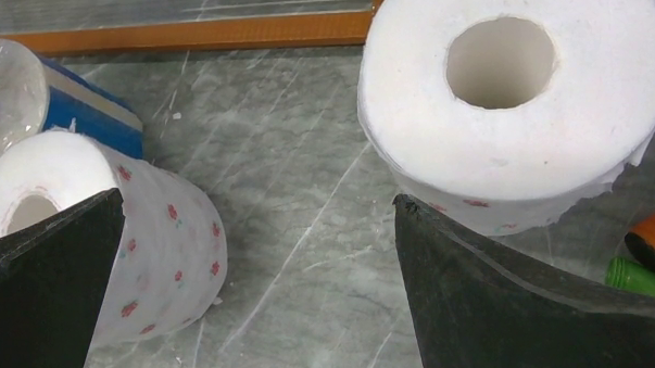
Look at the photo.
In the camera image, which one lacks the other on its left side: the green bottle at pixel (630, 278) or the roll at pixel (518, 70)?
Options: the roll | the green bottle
the roll

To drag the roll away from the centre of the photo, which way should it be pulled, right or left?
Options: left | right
right

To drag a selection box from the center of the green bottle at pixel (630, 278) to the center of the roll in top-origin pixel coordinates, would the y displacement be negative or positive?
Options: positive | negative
negative

